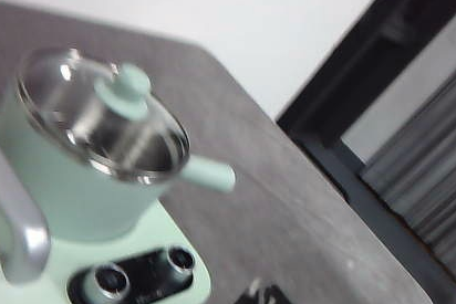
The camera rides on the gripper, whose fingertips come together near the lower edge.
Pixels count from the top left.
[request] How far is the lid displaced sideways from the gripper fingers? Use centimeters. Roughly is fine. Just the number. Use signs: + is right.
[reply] -14
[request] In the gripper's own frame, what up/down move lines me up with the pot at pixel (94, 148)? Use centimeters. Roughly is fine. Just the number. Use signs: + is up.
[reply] -4
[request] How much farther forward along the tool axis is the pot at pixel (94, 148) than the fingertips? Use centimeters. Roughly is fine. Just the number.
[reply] 27
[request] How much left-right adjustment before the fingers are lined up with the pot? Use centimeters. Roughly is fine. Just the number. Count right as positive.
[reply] -13
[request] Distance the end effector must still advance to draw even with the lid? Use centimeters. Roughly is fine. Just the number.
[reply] 30
